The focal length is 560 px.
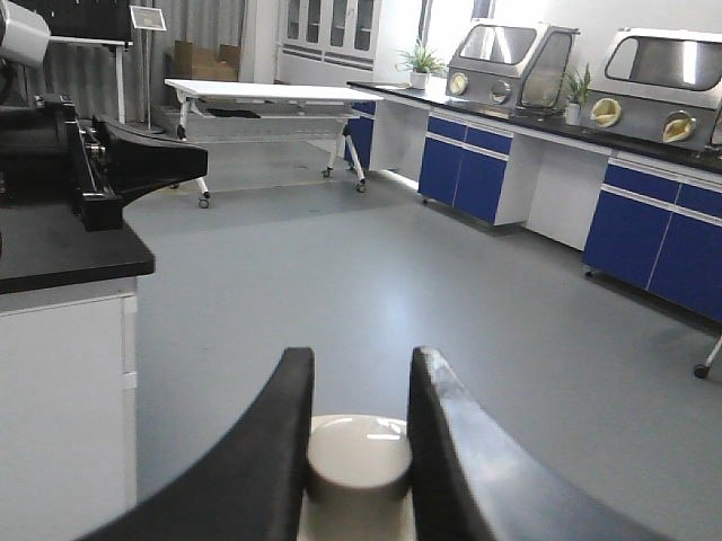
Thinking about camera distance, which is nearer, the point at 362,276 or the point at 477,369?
the point at 477,369

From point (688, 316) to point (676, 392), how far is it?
33.18 inches

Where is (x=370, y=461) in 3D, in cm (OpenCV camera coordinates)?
(0.2, 4.0, 10.7)

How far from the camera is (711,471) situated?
1.751 m

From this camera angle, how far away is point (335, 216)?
381.5 centimetres

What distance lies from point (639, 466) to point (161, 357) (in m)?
1.625

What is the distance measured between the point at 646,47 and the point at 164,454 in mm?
3069

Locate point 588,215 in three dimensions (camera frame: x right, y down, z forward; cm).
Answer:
(143.2, -22.4, 350.3)

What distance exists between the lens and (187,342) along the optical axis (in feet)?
7.022

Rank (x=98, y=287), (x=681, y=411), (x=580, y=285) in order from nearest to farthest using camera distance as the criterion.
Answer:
(x=98, y=287) < (x=681, y=411) < (x=580, y=285)

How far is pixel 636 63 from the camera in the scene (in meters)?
3.088

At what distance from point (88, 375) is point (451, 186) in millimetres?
3355

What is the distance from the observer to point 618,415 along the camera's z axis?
1.985m

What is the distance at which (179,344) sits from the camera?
2.118 meters

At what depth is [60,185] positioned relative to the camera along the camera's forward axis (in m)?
0.342

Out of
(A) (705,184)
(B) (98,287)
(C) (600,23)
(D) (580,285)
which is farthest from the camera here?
(C) (600,23)

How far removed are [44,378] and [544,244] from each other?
3.352 metres

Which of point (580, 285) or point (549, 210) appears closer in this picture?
point (580, 285)

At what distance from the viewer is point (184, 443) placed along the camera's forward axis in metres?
1.634

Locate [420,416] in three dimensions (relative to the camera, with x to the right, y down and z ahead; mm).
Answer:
(11, 30, 102)

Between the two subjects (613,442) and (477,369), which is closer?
(613,442)

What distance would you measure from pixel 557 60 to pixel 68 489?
3726 millimetres

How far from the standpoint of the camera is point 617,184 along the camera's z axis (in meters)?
2.968
